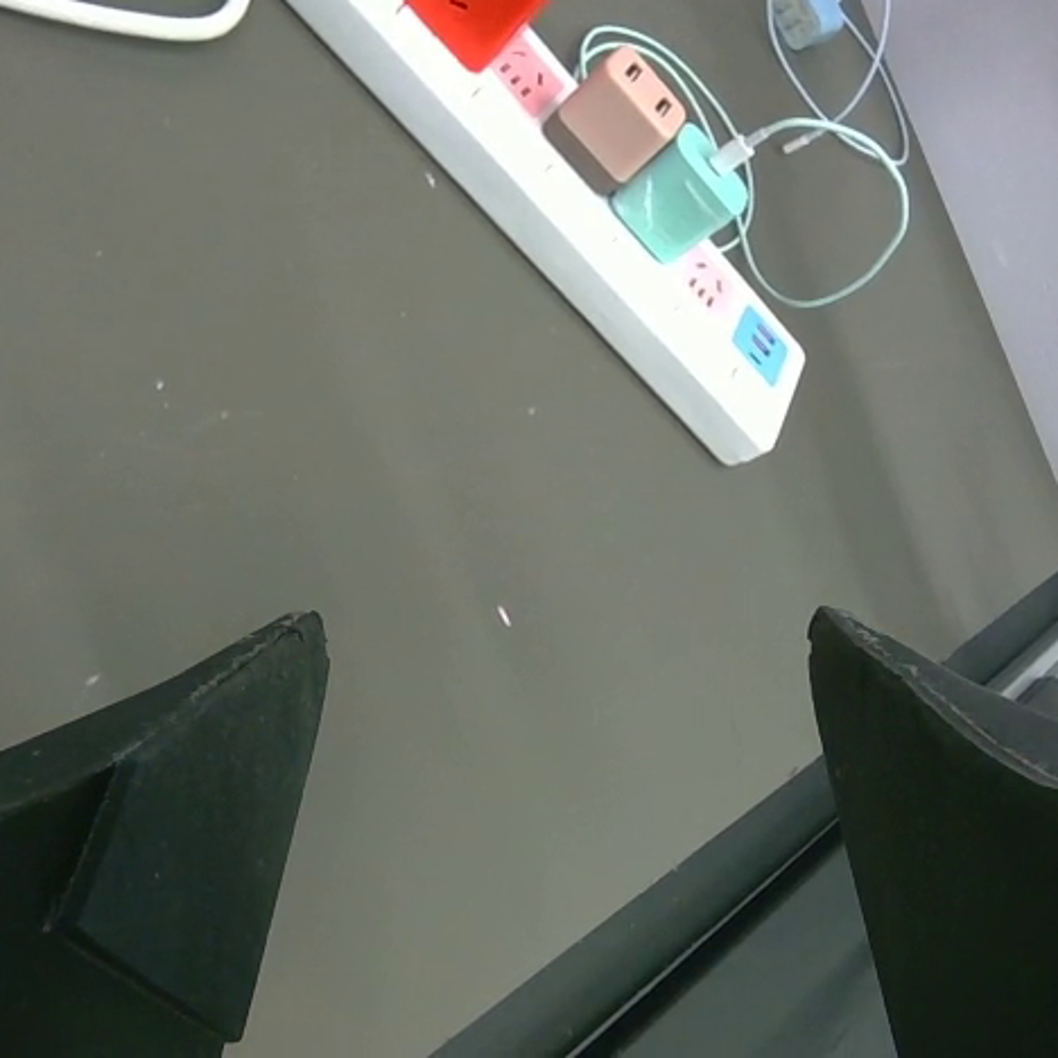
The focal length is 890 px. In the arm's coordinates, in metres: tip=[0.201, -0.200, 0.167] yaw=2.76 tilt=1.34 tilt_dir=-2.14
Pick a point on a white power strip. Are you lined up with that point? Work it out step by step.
White power strip: pixel (690, 324)
Going straight down, the gripper lands at: (248, 741)
Error right in the picture ≈ 0.162 m
Error up in the picture ≈ 0.198 m
Picture right, in the arm's axes = (cos(yaw), sin(yaw)) = (cos(2.76), sin(2.76)) = (-0.928, 0.372)
Picture up, in the arm's axes = (-sin(yaw), cos(yaw)) = (-0.372, -0.928)
Move = error right × picture right + error up × picture up = 0.162 × (-0.928, 0.372) + 0.198 × (-0.372, -0.928) = (-0.224, -0.123) m
Goal = tip + move = (0.201, -0.200) + (-0.224, -0.123) = (-0.023, -0.323) m
Distance to move = √((-0.224)² + (-0.123)²) = 0.256 m
Lined up (within 0.02 m)? 0.256 ≥ 0.02, so no
